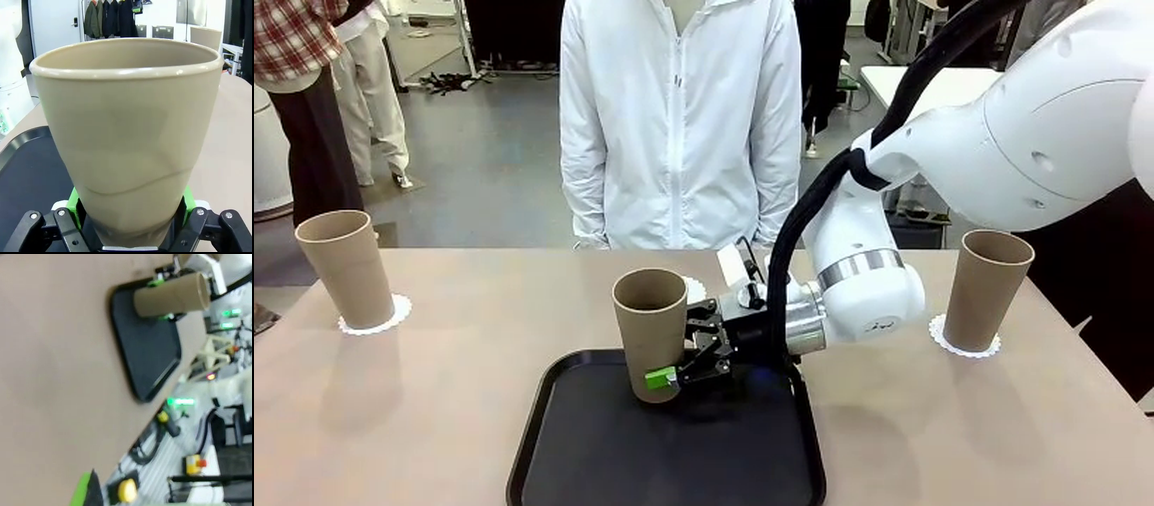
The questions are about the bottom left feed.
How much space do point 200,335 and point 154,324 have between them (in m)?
0.472

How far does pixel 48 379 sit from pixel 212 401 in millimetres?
863

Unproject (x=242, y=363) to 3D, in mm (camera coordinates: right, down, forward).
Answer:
(1100, -154, 2622)

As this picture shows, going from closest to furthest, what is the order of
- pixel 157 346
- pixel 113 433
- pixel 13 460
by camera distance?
1. pixel 13 460
2. pixel 113 433
3. pixel 157 346

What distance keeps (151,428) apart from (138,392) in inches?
16.47

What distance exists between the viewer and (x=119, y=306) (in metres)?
0.595

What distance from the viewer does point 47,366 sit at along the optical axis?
1.342ft

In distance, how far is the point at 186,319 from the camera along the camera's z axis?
0.994m

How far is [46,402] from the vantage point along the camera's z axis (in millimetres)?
402

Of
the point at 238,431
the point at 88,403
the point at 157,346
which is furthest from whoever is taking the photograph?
the point at 238,431

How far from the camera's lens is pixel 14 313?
1.180 feet

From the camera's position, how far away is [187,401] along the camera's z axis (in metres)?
1.119

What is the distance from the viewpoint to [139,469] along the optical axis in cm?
90.6

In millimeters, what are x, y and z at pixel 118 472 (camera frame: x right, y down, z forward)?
(-26, 262, 807)

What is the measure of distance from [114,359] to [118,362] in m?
0.014

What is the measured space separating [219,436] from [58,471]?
9.246 ft

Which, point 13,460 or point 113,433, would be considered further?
point 113,433

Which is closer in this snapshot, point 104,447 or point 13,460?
point 13,460

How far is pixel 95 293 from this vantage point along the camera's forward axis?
0.528 metres

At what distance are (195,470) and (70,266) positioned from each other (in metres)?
1.031

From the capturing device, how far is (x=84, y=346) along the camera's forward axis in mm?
487

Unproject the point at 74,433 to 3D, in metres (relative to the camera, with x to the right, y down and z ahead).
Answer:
(-0.080, 0.082, 0.446)
